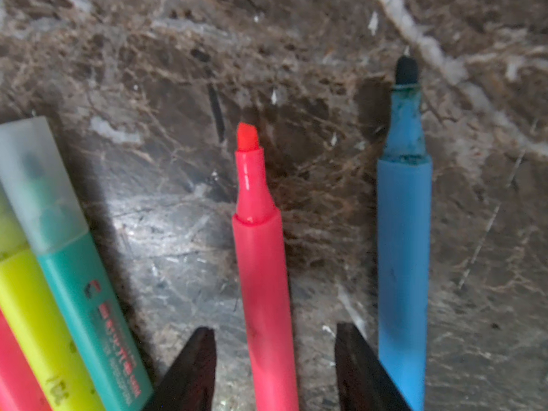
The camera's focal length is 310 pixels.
The Euclidean distance from the gripper fingertips to the blue pen located at column 404, row 250 is 0.047 meters.
For the TCP to aim directly at the bare red pen located at column 262, row 274, the required in-plane correction is 0.004 meters left and 0.021 meters up.
Seen from the camera, the bare red pen located at column 262, row 274 lies at a depth of 0.090 meters.
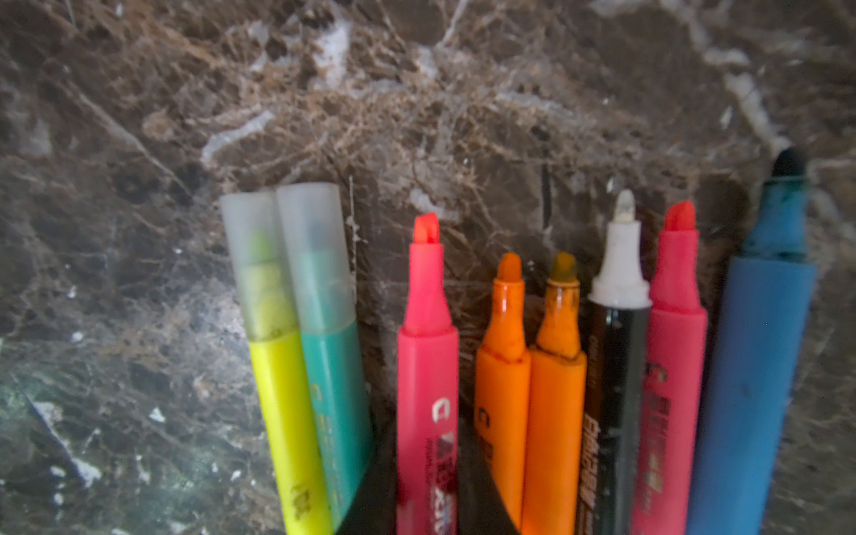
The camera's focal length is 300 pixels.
The Euclidean distance from the gripper fingertips to the yellow pen located at column 277, row 393 is 0.047 meters.
For the TCP to aim directly at the pink-red pen located at column 426, row 371, the required in-plane correction is 0.000 meters left and 0.038 meters up.
Seen from the camera, the pink-red pen located at column 426, row 371 lies at a depth of 0.067 meters.
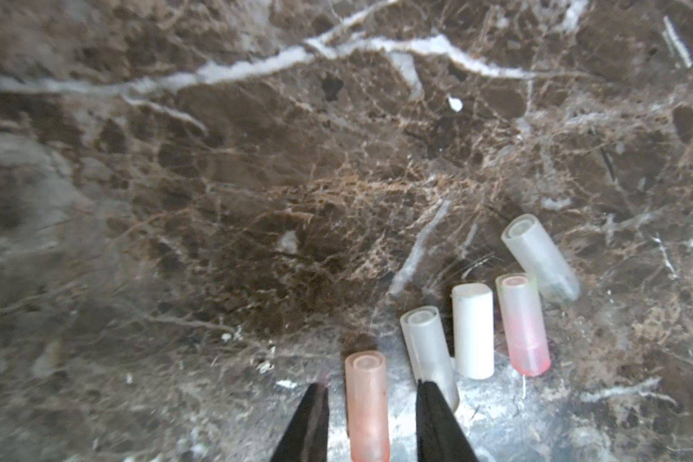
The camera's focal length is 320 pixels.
The Euclidean distance from the gripper fingertips to the reddish translucent plastic cap is 0.021 meters.
